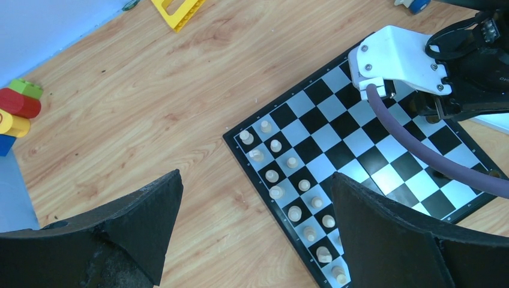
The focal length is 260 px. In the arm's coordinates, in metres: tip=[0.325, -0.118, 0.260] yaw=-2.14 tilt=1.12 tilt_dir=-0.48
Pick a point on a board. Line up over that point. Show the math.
Board: pixel (329, 131)
Spot straight below the gripper: (285, 193)
Offset right in the image: about 0.065 m
Offset up in the image: about 0.089 m
Image right, in the arm's axes = (cos(yaw), sin(yaw)) = (cos(-2.14), sin(-2.14)) = (-0.539, -0.842)
Image up, in the arm's axes = (-sin(yaw), cos(yaw)) = (0.842, -0.539)
Move = offset right * image right + offset up * image up = 0.065 * (-0.539, -0.842) + 0.089 * (0.842, -0.539) = (0.040, -0.103) m
Goal = tip + move = (0.325, -0.118) + (0.040, -0.103) = (0.365, -0.221) m
Distance to move = sqrt(0.040^2 + (-0.103)^2) = 0.110 m
Lined up already (within 0.02 m)? 0.110 >= 0.02, so no
